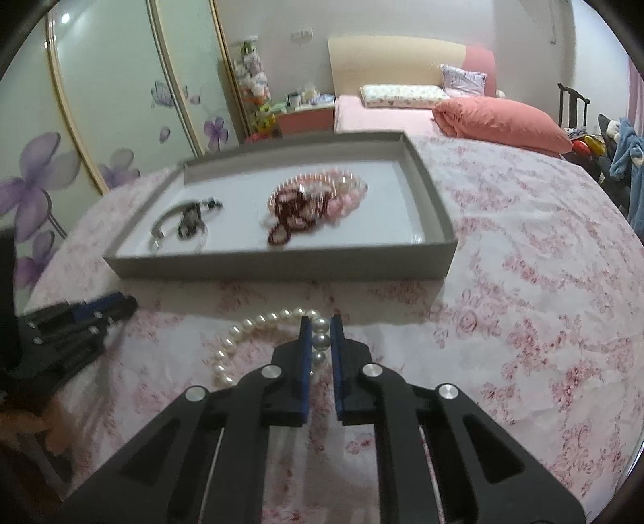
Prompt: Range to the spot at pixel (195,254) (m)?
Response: About 0.163 m from the camera.

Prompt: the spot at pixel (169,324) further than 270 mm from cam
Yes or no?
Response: no

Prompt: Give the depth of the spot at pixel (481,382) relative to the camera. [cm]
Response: Somewhere near 10.8 cm.

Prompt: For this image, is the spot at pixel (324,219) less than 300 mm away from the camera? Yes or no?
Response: yes

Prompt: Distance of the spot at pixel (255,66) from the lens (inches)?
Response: About 58.8 in.

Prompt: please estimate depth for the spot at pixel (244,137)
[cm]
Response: I'd say 205.3 cm.

